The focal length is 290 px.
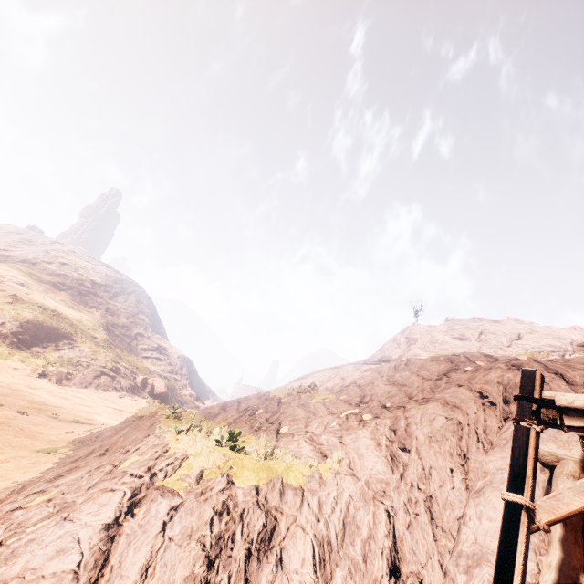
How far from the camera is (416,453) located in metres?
6.91

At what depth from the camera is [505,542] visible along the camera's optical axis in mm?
3332

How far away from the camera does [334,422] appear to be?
28.7ft

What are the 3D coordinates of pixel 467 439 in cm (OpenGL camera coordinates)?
(406, -341, -675)

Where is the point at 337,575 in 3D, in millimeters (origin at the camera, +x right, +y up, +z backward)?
(677, -4245, -4375)

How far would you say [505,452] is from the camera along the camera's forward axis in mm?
5559

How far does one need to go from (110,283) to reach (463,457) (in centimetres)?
7583

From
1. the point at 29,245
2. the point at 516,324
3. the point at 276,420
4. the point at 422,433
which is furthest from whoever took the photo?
the point at 29,245

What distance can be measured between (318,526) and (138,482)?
10.0ft

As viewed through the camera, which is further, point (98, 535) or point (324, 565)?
point (324, 565)

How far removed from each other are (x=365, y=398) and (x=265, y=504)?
704 cm

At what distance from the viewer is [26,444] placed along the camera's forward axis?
10344 millimetres

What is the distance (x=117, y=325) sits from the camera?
5444 centimetres

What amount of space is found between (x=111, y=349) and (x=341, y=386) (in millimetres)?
38336

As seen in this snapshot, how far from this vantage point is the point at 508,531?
336cm

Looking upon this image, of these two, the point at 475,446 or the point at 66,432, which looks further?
the point at 66,432

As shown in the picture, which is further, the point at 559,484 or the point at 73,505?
the point at 559,484

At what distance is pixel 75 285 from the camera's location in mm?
54250

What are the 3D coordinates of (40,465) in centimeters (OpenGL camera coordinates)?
(-695, -480, -807)

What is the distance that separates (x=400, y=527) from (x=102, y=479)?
5.41 metres

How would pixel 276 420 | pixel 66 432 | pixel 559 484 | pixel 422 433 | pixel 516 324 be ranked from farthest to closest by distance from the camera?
pixel 516 324 > pixel 66 432 > pixel 276 420 > pixel 422 433 > pixel 559 484

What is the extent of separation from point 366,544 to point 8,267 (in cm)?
5862

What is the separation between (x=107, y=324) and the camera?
51.7m
